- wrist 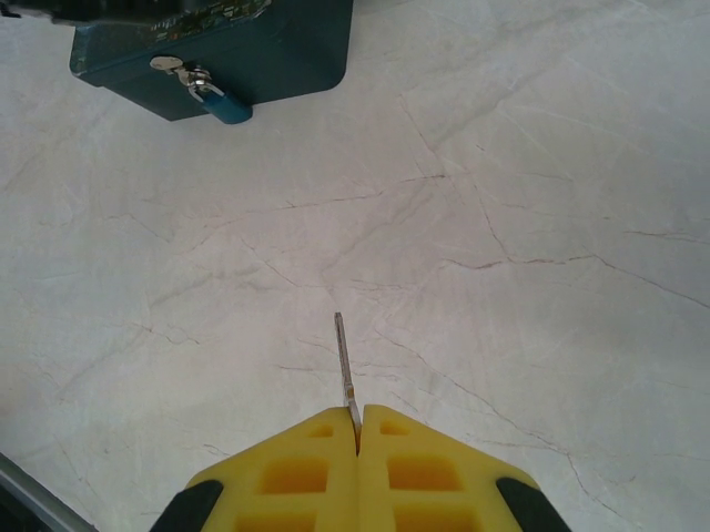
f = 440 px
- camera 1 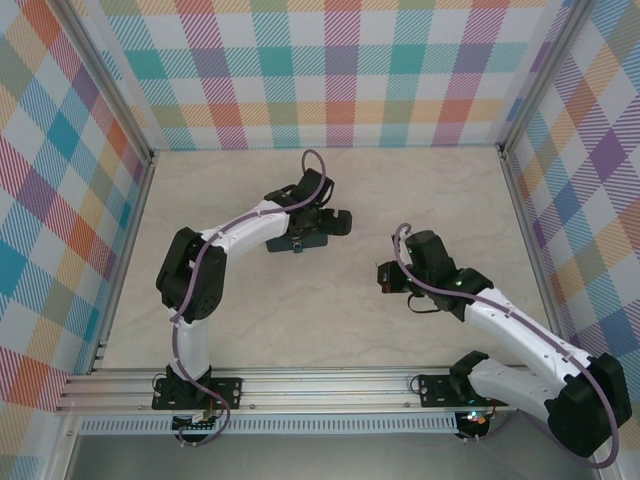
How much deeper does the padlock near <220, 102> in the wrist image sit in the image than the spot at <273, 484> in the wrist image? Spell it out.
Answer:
twenty-one centimetres
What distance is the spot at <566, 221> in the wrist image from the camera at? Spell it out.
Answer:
twenty centimetres
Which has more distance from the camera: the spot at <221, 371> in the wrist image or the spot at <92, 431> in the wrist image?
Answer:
the spot at <92, 431> in the wrist image
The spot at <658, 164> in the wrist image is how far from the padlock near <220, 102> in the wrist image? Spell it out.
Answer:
twenty-five centimetres
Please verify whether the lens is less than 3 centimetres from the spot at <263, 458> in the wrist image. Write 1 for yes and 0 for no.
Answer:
0
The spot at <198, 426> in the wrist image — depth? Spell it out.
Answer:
twenty-nine centimetres
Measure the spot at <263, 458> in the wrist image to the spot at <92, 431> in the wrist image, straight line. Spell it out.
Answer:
thirty-four centimetres
